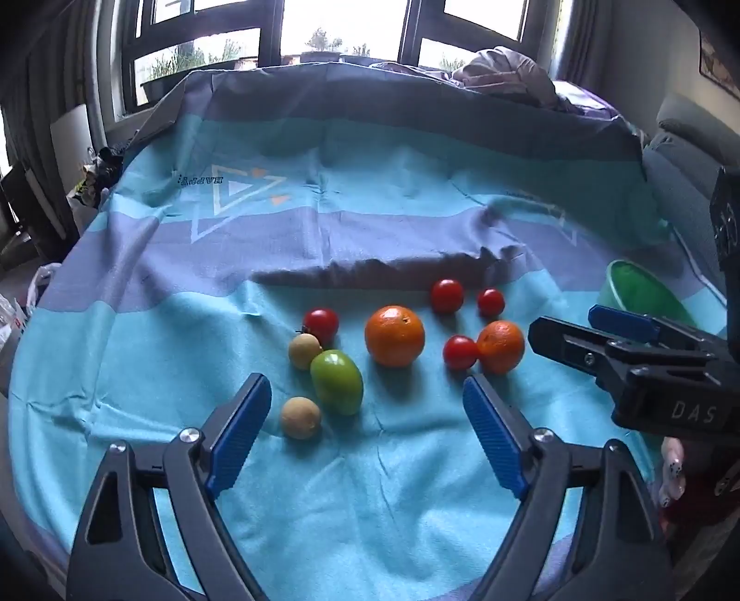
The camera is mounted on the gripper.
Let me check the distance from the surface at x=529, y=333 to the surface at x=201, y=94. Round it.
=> The segment joining the surface at x=529, y=333 and the surface at x=201, y=94 has a length of 64 cm.
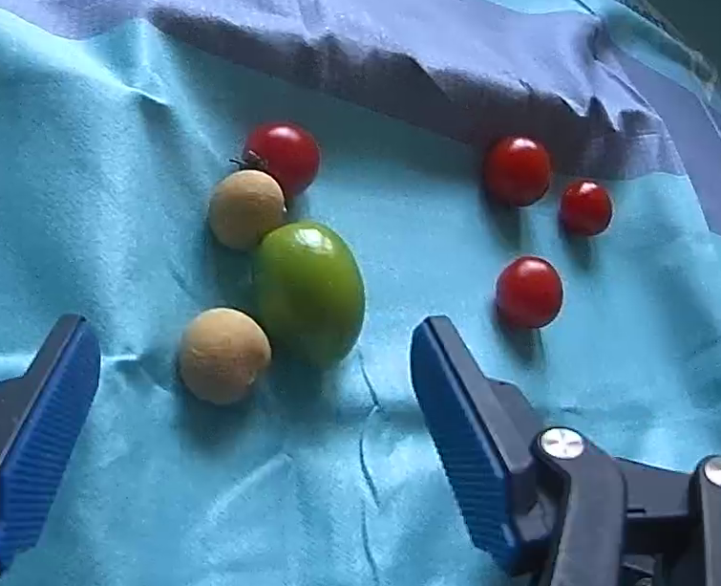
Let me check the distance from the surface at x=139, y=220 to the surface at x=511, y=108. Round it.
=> The segment joining the surface at x=139, y=220 and the surface at x=511, y=108 has a length of 19 cm.
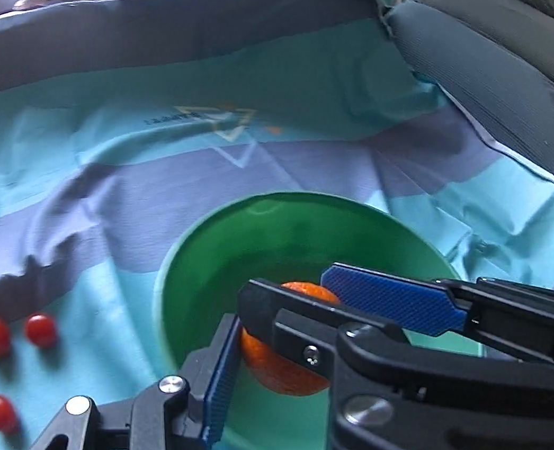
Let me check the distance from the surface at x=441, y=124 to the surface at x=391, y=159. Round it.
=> The segment joining the surface at x=441, y=124 and the surface at x=391, y=159 has a length of 15 cm.
